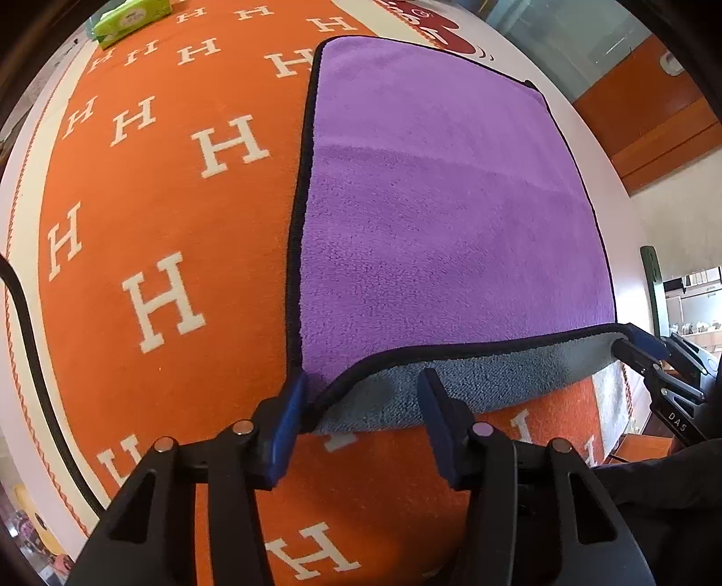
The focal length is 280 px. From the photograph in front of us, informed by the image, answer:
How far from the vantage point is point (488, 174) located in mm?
174

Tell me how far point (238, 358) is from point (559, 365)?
200mm

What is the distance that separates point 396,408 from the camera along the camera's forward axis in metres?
0.127

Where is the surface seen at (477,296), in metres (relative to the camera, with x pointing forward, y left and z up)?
(0.154, -0.070, 0.005)

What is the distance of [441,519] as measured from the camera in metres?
0.135

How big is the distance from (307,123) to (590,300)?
264 mm

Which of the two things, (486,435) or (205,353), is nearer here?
(486,435)

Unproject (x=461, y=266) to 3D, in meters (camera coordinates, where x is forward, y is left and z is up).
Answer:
(0.155, -0.060, 0.023)

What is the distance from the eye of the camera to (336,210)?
5.76 inches

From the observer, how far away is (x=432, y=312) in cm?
14.7

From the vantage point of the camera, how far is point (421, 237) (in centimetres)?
15.3

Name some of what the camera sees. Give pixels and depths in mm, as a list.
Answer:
- blanket (149, 189): 131 mm

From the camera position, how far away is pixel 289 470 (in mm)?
126

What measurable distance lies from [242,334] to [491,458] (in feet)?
0.399

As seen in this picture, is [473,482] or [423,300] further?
[423,300]

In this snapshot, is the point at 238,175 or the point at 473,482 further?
the point at 238,175

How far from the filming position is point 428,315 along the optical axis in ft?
0.478

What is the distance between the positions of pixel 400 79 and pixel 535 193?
5.85 inches
